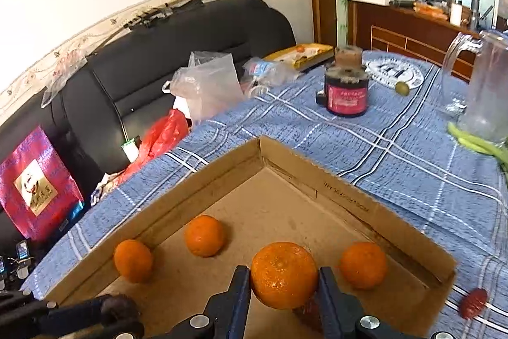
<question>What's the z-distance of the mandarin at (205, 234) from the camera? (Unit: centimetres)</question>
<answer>18.3</answer>
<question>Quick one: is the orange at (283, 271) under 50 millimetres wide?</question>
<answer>Yes.</answer>
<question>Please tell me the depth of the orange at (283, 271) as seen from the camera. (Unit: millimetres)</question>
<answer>110</answer>
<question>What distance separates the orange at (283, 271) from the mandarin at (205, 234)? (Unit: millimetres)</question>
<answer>93</answer>
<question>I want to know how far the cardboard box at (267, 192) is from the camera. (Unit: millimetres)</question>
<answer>237</answer>
